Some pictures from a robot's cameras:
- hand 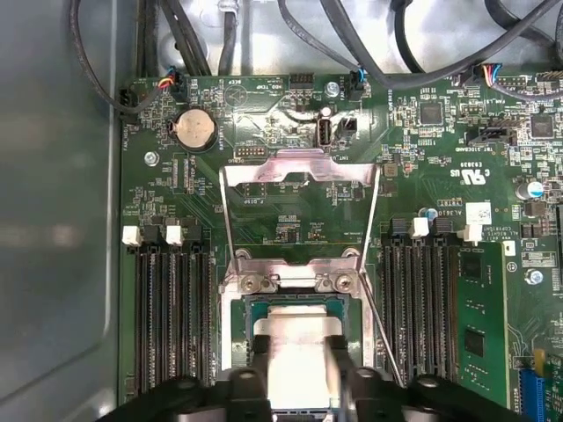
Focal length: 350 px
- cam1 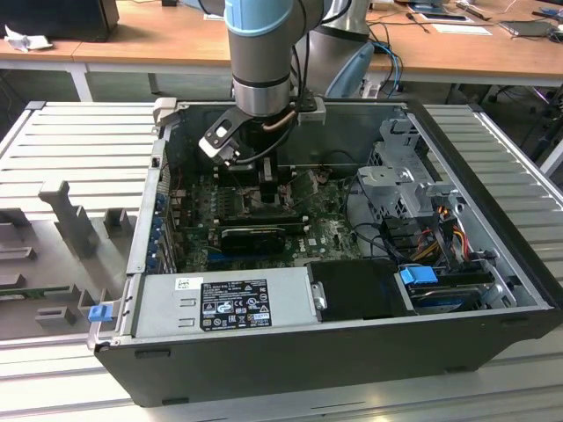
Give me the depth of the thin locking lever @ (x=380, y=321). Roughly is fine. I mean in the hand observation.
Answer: Approximately 0.17 m.
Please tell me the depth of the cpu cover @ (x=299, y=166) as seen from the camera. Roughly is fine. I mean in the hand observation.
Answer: The cpu cover @ (x=299, y=166) sits about 0.18 m away.
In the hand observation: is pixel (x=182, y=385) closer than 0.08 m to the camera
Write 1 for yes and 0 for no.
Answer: 0
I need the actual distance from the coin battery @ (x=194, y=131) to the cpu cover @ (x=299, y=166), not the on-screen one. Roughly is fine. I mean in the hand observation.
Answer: Around 0.06 m.
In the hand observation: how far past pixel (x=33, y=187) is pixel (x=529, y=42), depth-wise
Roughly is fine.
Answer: I'd say 0.07 m.
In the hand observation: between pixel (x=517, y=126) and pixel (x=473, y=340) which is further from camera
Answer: Pixel (x=517, y=126) is deeper.
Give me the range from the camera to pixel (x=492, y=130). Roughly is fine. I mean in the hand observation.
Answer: It's about 0.17 m away.
